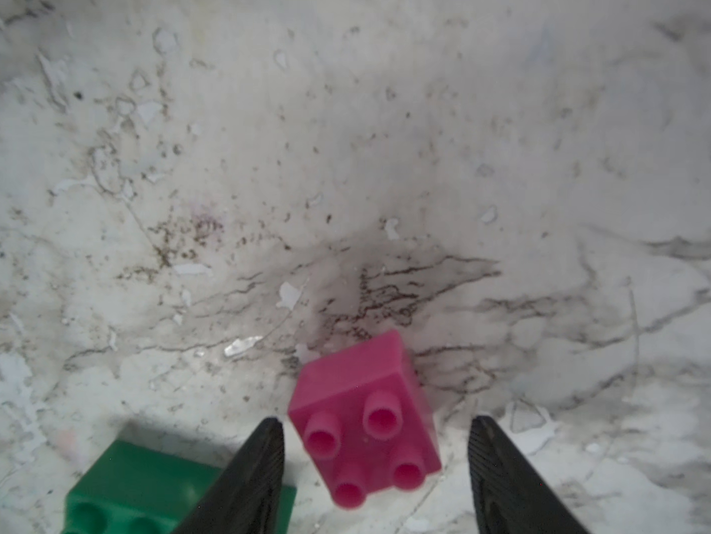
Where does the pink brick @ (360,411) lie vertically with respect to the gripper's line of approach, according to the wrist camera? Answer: up: 1.7 cm
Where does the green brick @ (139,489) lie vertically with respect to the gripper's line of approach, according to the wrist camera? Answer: down: 1.9 cm
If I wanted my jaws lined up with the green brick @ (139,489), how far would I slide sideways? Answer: left: 6.9 cm
